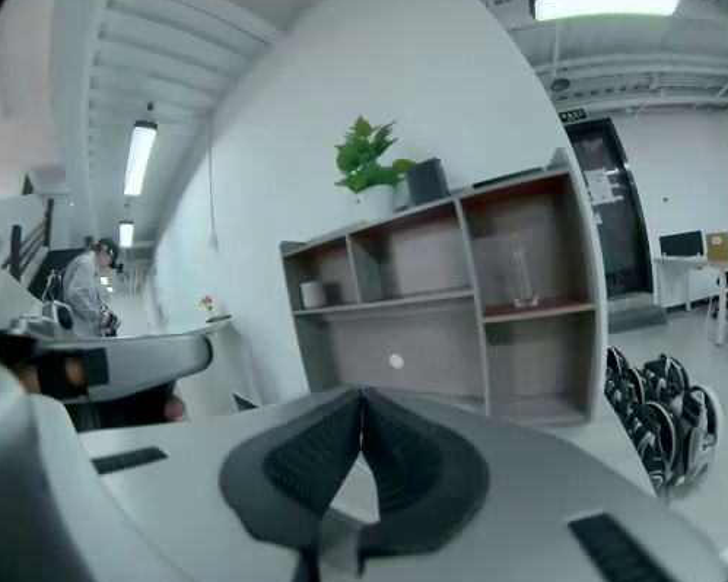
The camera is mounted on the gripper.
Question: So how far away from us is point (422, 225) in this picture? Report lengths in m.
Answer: 0.62 m

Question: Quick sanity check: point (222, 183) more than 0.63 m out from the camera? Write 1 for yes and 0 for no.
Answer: 1

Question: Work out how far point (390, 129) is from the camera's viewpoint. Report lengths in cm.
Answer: 48 cm

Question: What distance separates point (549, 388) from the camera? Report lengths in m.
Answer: 0.48 m

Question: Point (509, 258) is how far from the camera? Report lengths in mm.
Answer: 509 mm

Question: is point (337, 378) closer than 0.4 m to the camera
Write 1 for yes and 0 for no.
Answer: 0

